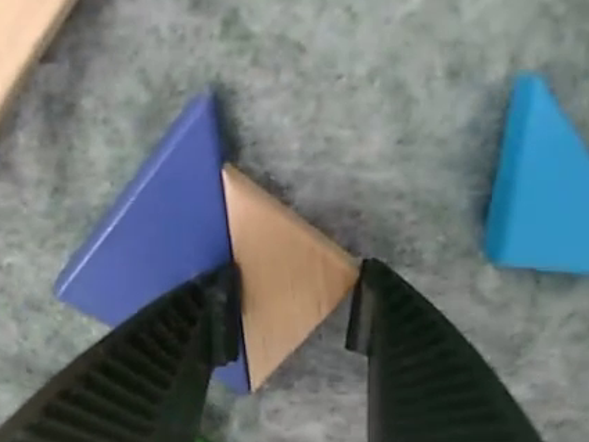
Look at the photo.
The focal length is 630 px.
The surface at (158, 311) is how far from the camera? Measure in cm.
10.5 cm
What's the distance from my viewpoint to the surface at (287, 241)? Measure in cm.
11.5 cm
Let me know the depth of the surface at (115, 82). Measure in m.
0.107 m
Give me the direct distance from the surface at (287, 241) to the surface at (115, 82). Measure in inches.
1.6 in
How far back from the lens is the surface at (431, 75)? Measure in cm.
11.2 cm
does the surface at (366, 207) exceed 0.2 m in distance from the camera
No
